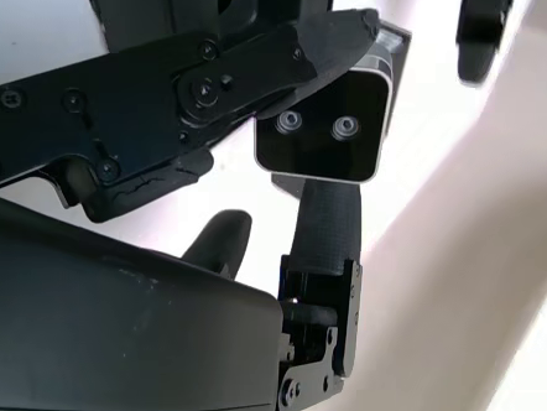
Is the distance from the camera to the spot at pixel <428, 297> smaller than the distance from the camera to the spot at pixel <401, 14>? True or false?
False
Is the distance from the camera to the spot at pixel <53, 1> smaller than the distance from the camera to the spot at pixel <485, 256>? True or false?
True
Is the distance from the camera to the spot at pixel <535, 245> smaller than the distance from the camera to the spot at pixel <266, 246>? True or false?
False
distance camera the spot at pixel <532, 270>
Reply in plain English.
The spot at pixel <532, 270> is at a depth of 81.7 centimetres.
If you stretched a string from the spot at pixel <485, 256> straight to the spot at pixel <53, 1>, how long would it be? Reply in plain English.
The vector from the spot at pixel <485, 256> to the spot at pixel <53, 1> has a length of 81.1 centimetres.
